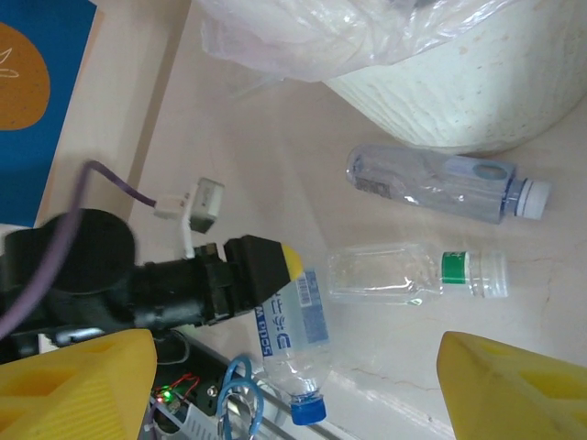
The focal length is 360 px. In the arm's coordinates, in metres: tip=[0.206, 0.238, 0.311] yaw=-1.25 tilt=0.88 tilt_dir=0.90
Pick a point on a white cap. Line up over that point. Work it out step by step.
White cap: at (533, 199)
Going straight down, the gripper lands at: (471, 319)
Offset right in the image ~ 0.061 m
Offset up in the image ~ 0.096 m
Image right, in the arm's axes = (cos(yaw), sin(yaw)) = (cos(-1.25), sin(-1.25)) = (0.315, -0.949)
Image up, in the arm's axes = (-sin(yaw), cos(yaw)) = (0.949, 0.315)
Move = offset right * image right + offset up * image up = 0.061 * (0.315, -0.949) + 0.096 * (0.949, 0.315) = (0.110, -0.028) m
Goal = tip + move = (0.206, 0.238) + (0.110, -0.028) = (0.316, 0.210) m
Length of the move = sqrt(0.110**2 + (-0.028)**2) = 0.114 m
Already lined up (within 0.02 m)? 0.114 >= 0.02, so no
